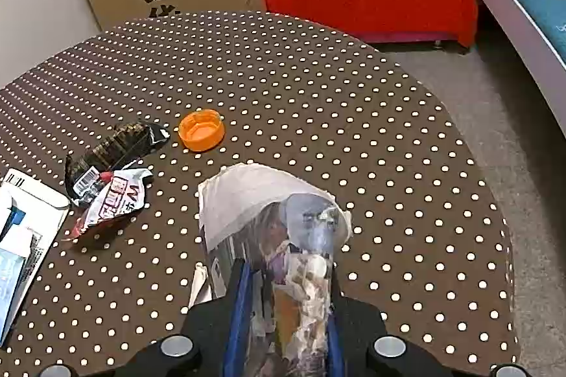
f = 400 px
Question: Is it false that the dark crumpled wrapper sits left of the photo's centre?
1. no 2. yes
Answer: 1. no

Question: Going sideways from the left border of the picture to the orange bottle cap at (202, 130), would the path cross the dark crumpled wrapper's horizontal position?
1. no 2. yes
Answer: 2. yes

